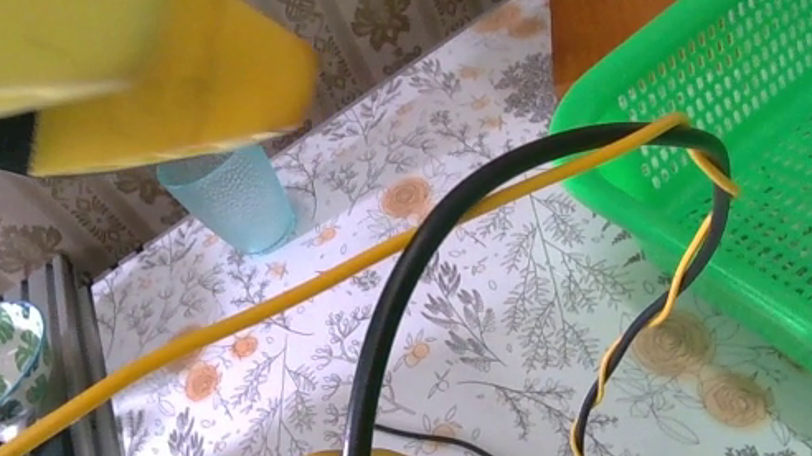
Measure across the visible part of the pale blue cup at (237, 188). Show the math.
True size ≈ 6.8 cm
Opposite edges: (203, 223), (267, 158)
Apparent size = √((267 - 203)² + (223 - 158)²) = 91 px
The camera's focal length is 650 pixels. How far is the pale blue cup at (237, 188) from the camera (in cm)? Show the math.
Distance from the camera = focal length × true size / apparent size = 650 × 6.8 / 91 = 48.6 cm
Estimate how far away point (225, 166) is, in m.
0.44
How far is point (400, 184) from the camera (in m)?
0.50
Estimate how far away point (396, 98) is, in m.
0.58
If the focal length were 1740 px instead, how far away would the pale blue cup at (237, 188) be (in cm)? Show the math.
Distance from the camera = focal length × true size / apparent size = 1740 × 6.8 / 91 = 130.0 cm
